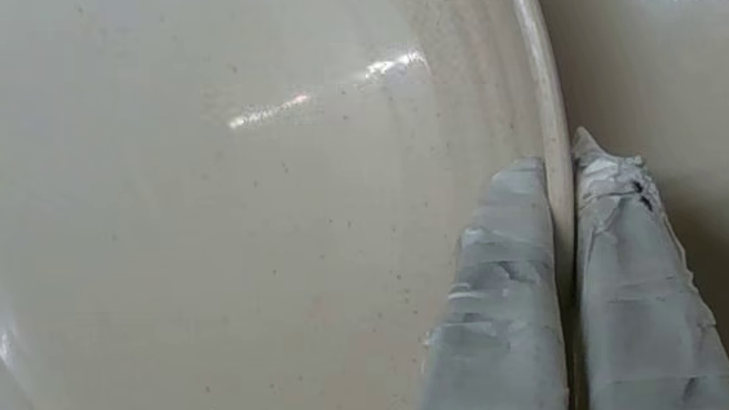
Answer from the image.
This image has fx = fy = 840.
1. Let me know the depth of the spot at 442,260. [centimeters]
14.9 cm.
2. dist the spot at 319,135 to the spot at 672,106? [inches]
2.6 in.
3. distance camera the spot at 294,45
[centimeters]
15.8 cm.
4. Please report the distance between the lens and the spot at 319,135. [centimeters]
15.9 cm.
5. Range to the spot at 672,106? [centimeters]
12.9 cm.
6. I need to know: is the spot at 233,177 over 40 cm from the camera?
No.
